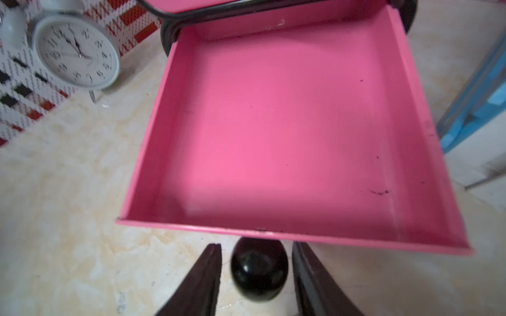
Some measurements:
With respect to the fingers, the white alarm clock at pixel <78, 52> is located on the left.
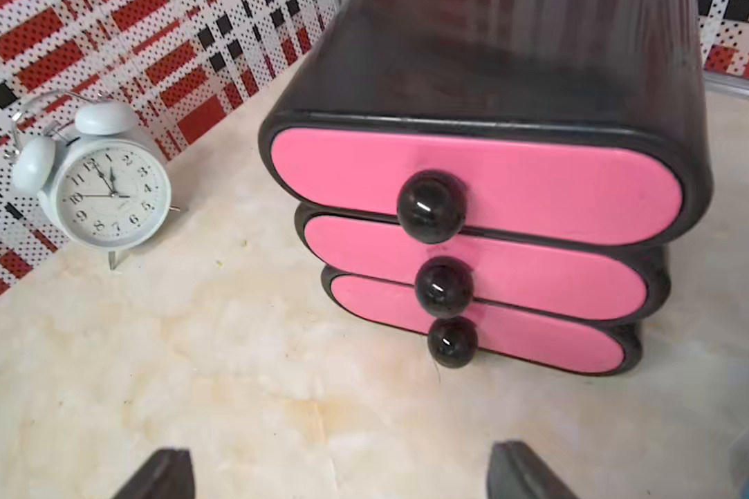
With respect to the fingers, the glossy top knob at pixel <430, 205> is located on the right.
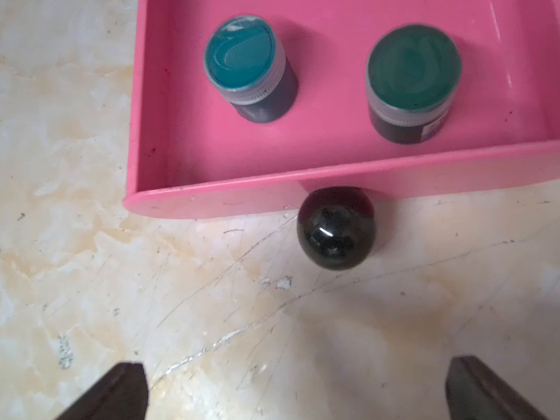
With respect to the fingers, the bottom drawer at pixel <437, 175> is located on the right.
